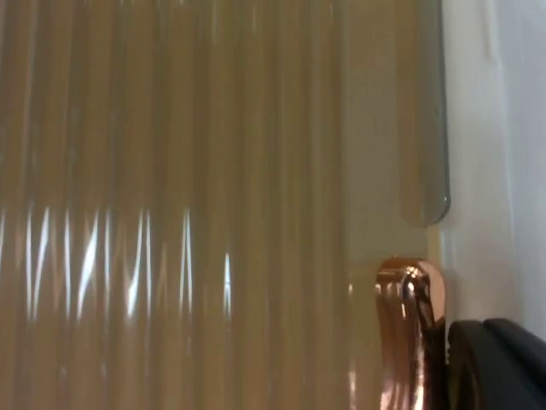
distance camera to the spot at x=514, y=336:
10.7 cm.
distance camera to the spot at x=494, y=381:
9.1 cm.
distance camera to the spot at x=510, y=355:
10.0 cm.
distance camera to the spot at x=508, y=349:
10.2 cm.
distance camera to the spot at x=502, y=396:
8.7 cm.
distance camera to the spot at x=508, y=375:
9.3 cm.
